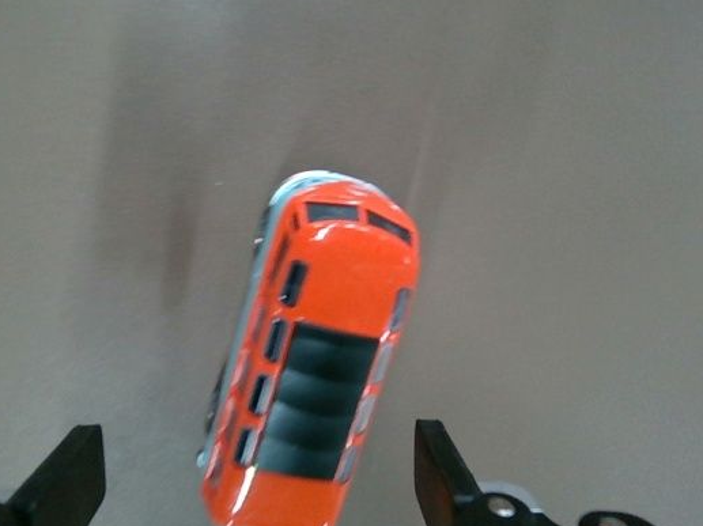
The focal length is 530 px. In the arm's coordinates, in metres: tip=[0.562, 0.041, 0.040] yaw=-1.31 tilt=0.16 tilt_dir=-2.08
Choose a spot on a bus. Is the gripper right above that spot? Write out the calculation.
Bus: at (310, 371)
Where the gripper would land: (262, 433)
Error right in the picture: about 0.015 m
Error up in the picture: about 0.022 m
Picture right, in the arm's axes = (cos(yaw), sin(yaw)) = (cos(-1.31), sin(-1.31)) = (0.258, -0.966)
Picture up, in the arm's axes = (-sin(yaw), cos(yaw)) = (0.966, 0.258)
Move = error right * picture right + error up * picture up = 0.015 * (0.258, -0.966) + 0.022 * (0.966, 0.258) = (0.025, -0.009) m
New position = tip + move = (0.562, 0.041) + (0.025, -0.009) = (0.587, 0.032) m
Length of the move = sqrt(0.025^2 + (-0.009)^2) = 0.027 m
Lined up (within 0.02 m)? 0.027 >= 0.02, so no
